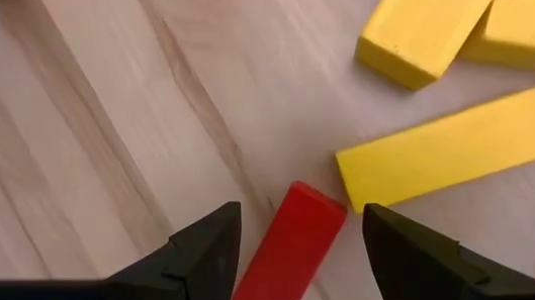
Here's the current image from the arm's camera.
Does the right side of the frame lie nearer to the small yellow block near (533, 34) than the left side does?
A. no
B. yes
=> B
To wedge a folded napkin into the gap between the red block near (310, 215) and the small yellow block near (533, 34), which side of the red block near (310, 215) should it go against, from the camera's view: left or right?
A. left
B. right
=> B
